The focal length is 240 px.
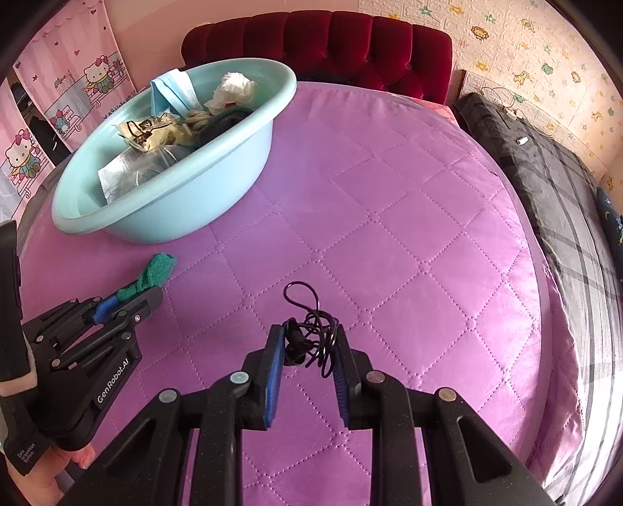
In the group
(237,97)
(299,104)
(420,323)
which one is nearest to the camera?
(420,323)

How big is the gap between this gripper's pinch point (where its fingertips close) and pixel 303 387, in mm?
42

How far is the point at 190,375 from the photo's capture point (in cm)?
15.1

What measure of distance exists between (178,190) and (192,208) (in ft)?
0.096

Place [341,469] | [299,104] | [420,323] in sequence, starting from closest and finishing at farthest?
[341,469] → [420,323] → [299,104]

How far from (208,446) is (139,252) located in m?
0.224

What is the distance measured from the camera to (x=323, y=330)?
0.376ft

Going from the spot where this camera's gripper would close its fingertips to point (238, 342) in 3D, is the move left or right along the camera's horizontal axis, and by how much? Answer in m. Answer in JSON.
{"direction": "left", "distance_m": 0.050}

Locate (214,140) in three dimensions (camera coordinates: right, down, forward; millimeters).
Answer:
(-52, -73, 114)

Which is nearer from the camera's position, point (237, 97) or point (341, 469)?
point (341, 469)

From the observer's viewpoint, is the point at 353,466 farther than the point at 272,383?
Yes

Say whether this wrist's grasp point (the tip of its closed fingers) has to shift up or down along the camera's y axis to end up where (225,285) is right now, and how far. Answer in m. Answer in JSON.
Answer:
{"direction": "up", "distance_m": 0.024}

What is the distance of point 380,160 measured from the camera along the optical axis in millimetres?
224

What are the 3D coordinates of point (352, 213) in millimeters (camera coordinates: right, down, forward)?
(38, -48, 197)

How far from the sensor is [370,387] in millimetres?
74

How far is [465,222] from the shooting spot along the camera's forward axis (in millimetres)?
183

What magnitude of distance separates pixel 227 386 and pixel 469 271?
188 mm

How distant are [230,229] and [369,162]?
152mm

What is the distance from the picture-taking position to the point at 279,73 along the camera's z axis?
16.7 cm

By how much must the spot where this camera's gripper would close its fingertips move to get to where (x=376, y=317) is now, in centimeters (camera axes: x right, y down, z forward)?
(4.6, -0.4, 2.9)

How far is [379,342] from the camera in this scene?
15.0cm

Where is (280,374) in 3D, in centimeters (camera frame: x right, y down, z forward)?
(-1.2, 4.6, 9.8)

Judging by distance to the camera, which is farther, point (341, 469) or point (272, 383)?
point (341, 469)

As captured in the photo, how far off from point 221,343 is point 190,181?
113 millimetres

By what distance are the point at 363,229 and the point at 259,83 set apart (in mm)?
192

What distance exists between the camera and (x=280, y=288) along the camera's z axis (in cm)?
17.5

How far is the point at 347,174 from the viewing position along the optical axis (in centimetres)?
21.7
